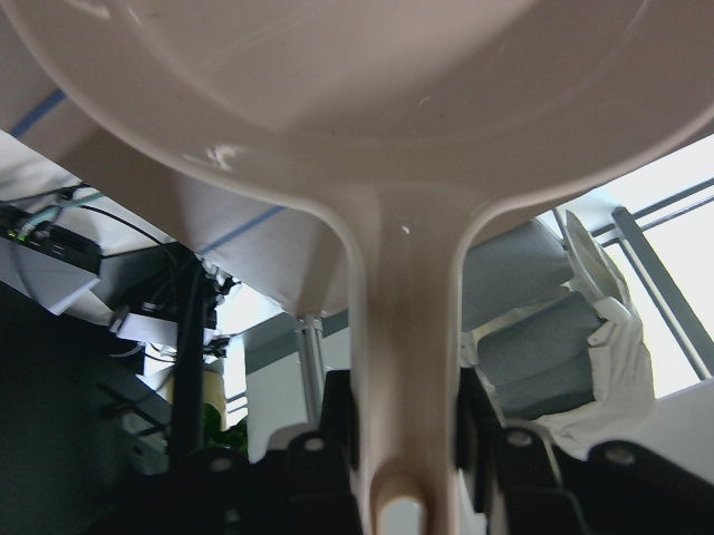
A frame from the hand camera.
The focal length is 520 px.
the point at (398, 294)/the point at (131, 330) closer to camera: point at (398, 294)
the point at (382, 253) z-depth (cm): 14.4
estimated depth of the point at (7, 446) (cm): 52.8
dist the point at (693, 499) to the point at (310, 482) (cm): 6.5
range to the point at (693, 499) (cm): 8.9
